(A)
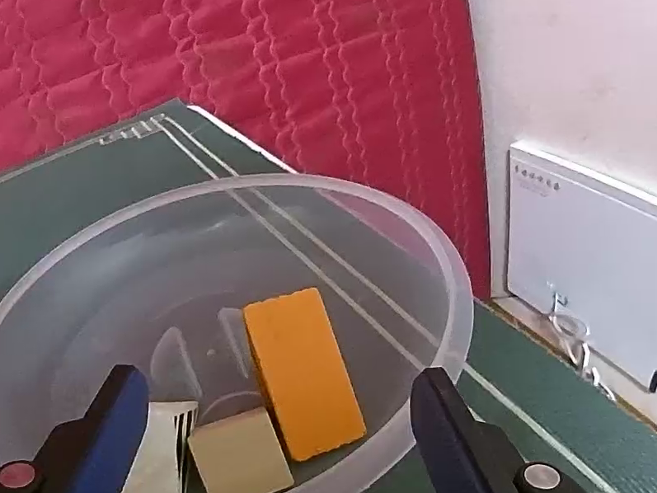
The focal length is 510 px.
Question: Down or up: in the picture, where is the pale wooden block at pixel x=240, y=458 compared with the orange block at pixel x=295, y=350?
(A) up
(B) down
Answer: (B)

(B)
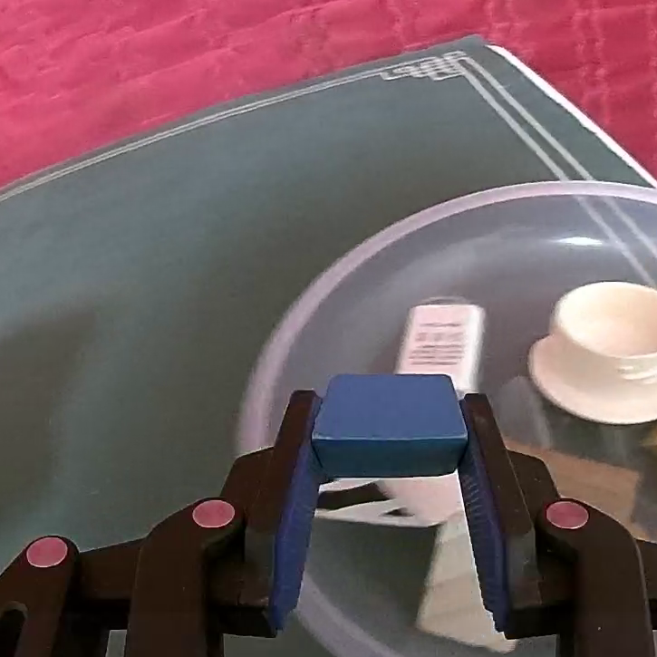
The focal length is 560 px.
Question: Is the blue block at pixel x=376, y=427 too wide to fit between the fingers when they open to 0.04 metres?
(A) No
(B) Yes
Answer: (A)

